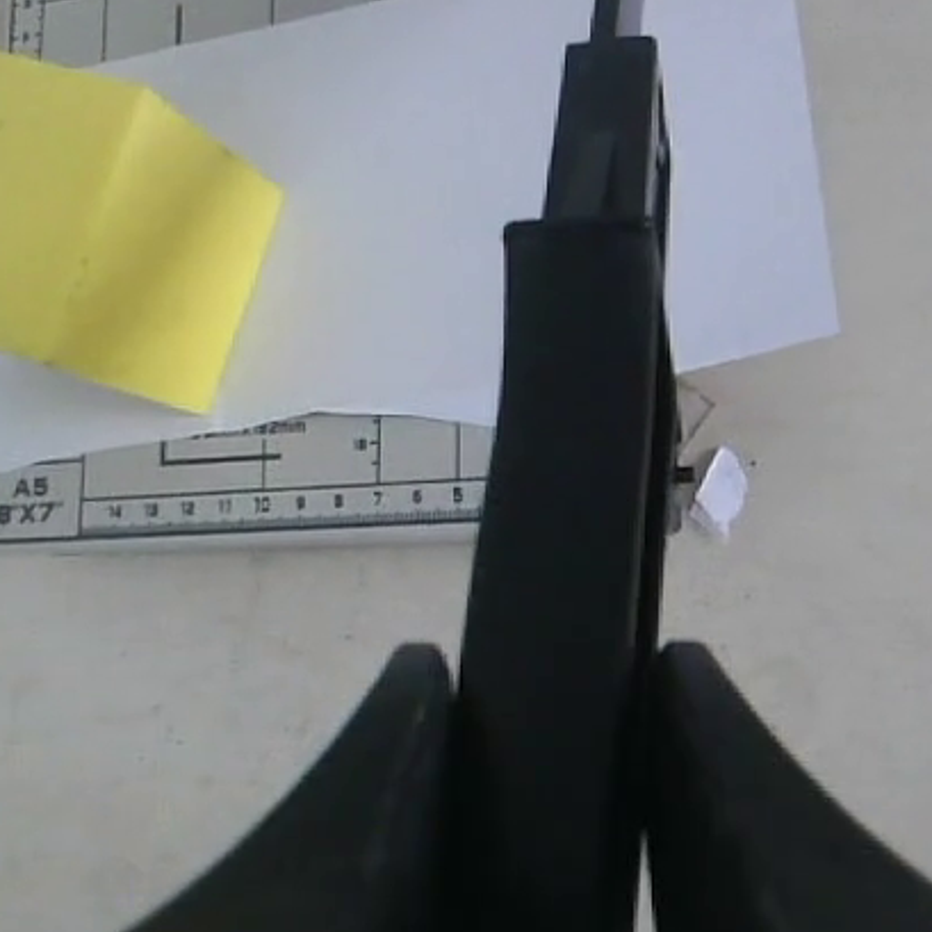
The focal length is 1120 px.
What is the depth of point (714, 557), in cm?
28.3
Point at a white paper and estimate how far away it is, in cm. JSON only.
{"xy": [399, 115], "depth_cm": 28.3}
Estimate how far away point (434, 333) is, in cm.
27.1
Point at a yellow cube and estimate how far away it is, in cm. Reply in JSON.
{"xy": [48, 217], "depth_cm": 23.3}
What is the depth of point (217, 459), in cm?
28.1
